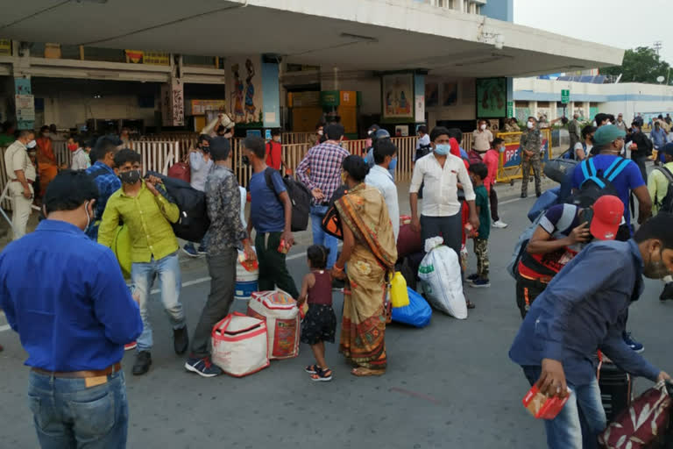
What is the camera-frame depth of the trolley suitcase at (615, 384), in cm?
320.3
